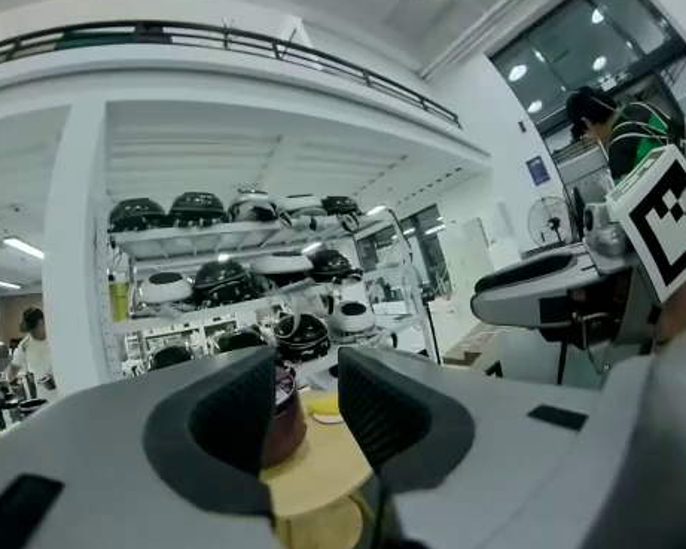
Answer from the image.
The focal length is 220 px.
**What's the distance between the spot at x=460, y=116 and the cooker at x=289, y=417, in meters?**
about 5.37 m

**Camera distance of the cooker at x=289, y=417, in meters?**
about 0.51 m

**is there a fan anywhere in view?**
Yes, there's a round fan on the right side, in the background.

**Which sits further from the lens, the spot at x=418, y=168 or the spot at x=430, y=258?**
the spot at x=430, y=258

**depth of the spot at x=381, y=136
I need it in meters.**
about 1.87 m

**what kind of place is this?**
indoor workshop or lab

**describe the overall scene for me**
A gripper with dark ribbed fingers points toward a small round wooden table in a bright white indoor space with a railed upper level. Behind the table is a rack filled with rounded black and white items. A person is at the far left, and another person wearing dark headgear is at the upper right near a black-and-white marker.

